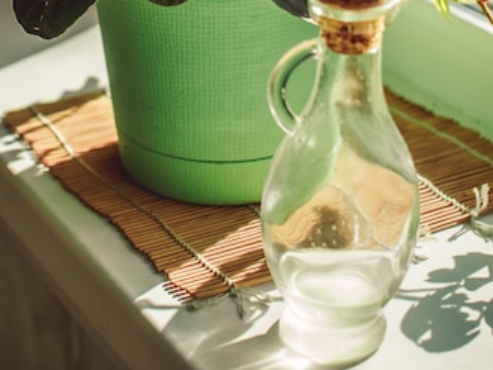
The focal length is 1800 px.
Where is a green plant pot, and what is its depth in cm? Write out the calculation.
Location: (196, 90)
Endpoints: (188, 2), (206, 203)
Size in pixels = √((206 - 188)² + (203 - 2)²) = 202 px
Actual size ≈ 10.4 cm
Depth = focal length × actual size / size in pixels = 1800 × 10.4 / 202 = 92.7 cm
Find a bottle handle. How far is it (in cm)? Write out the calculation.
Location: (283, 81)
Endpoints: (278, 125), (302, 41)
Size in pixels = √((302 - 278)² + (125 - 41)²) = 87 px
Actual size ≈ 4.1 cm
Depth = focal length × actual size / size in pixels = 1800 × 4.1 / 87 = 84.8 cm
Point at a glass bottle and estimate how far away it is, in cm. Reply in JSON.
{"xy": [340, 178], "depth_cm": 82.5}
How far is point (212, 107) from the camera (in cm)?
92.4
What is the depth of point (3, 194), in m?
1.01
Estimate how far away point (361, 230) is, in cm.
82.3
